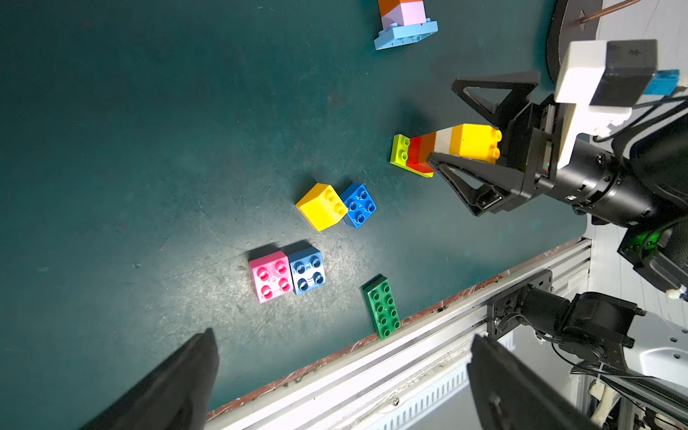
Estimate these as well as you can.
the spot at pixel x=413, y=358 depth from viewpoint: 37 cm.
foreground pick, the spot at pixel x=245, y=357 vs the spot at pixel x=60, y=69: The spot at pixel x=60, y=69.
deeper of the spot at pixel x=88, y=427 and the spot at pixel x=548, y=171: The spot at pixel x=548, y=171.
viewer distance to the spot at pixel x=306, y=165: 25 cm.
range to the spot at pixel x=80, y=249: 18 cm.
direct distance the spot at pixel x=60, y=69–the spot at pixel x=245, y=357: 24 cm.
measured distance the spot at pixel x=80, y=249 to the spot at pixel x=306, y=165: 17 cm.
